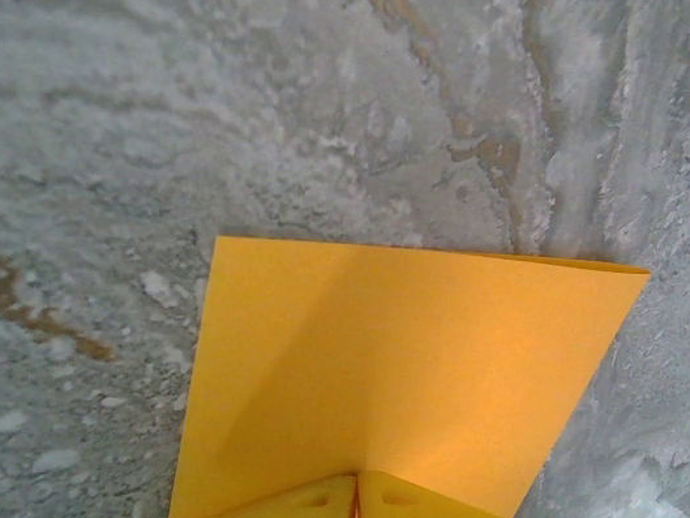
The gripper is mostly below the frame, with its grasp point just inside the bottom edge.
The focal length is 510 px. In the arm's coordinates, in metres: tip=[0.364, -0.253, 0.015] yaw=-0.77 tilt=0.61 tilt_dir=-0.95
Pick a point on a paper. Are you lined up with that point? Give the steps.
Paper: pixel (433, 368)
Where the gripper would land, going straight down: (349, 498)
Gap right in the image ~ 0.015 m
Gap up in the image ~ 0.025 m
Image right, in the arm's axes = (cos(yaw), sin(yaw)) = (cos(-0.77), sin(-0.77)) = (0.718, -0.696)
Image up, in the arm's axes = (-sin(yaw), cos(yaw)) = (0.696, 0.718)
Move = gap right * image right + gap up * image up = 0.015 * (0.718, -0.696) + 0.025 * (0.696, 0.718) = (0.028, 0.008) m
Target = tip + move = (0.364, -0.253) + (0.028, 0.008) = (0.392, -0.245) m
Distance to move = sqrt(0.028**2 + 0.008**2) = 0.029 m
Lined up (within 0.02 m)? 0.029 >= 0.02, so no
